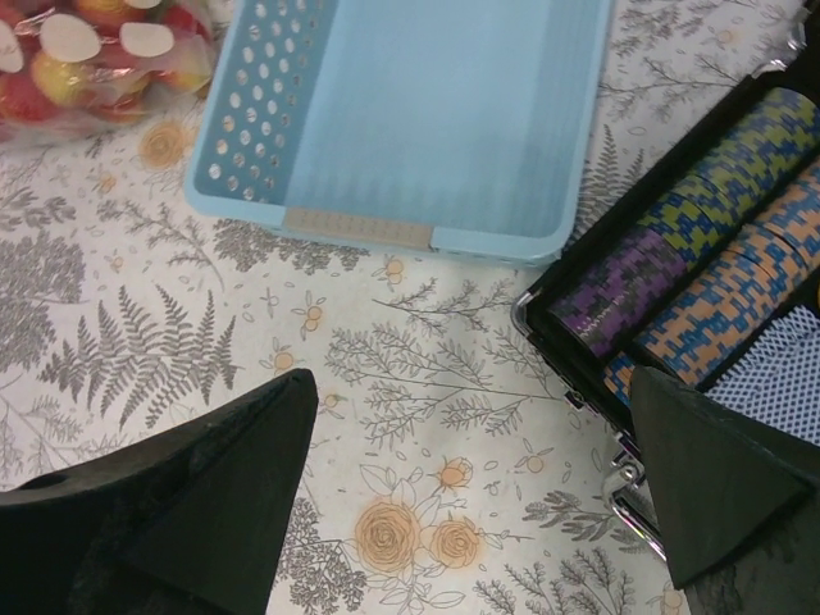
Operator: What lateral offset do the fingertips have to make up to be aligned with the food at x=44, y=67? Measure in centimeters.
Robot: The left-right offset of the food at x=44, y=67 with respect to the end effector is 26 cm left.
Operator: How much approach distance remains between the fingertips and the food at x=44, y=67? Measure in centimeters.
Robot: In the gripper's forward direction, the gap from the tips to the food at x=44, y=67 measures 24 cm.
